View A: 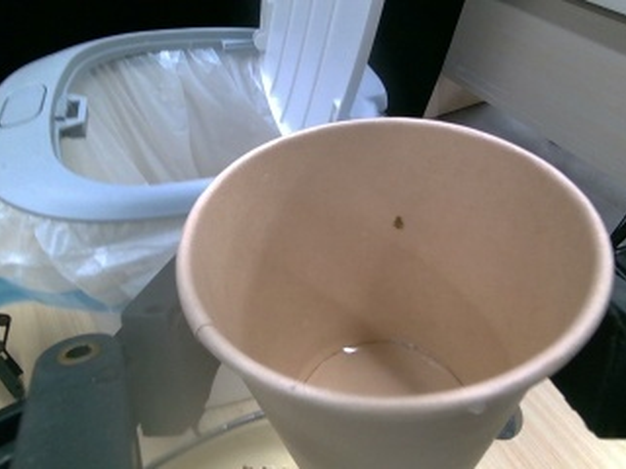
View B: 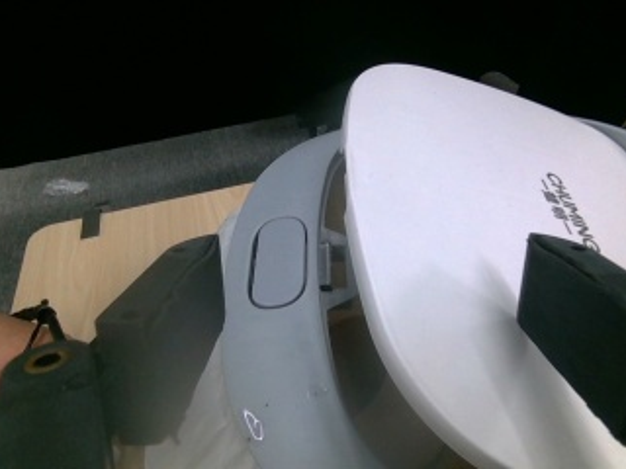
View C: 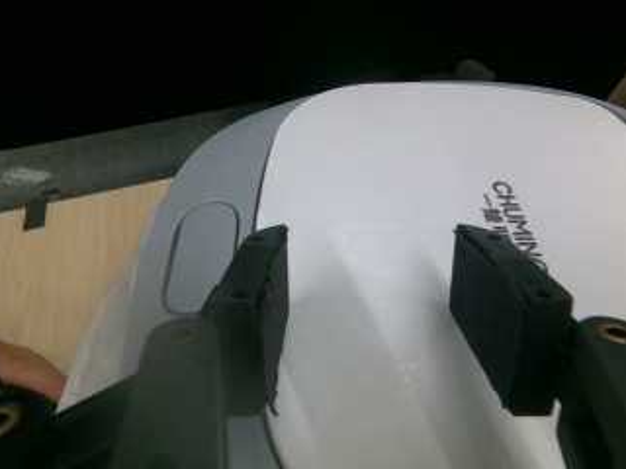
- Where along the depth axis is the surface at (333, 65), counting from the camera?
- The camera is 60 inches from the surface at (333, 65).
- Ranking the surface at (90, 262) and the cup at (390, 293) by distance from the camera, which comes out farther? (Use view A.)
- The surface at (90, 262) is farther.
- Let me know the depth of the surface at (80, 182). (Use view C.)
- 59 inches, roughly.
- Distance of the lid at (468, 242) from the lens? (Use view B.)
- Approximately 5 inches.
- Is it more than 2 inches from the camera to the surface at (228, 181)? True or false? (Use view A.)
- true
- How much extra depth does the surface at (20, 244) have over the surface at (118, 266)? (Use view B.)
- Roughly 37 inches.
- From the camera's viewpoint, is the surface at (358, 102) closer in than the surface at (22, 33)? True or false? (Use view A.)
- true
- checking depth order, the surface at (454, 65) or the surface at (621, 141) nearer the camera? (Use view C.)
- Closer: the surface at (621, 141)
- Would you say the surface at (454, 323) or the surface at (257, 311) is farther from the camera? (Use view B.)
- The surface at (257, 311) is the farther one.
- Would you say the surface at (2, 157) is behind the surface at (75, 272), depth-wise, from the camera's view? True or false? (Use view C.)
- true
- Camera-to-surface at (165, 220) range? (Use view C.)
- Somewhere near 6 inches.
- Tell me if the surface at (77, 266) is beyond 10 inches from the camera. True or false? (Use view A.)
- false
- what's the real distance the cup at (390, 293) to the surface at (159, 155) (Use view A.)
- Straight line: 11 inches.
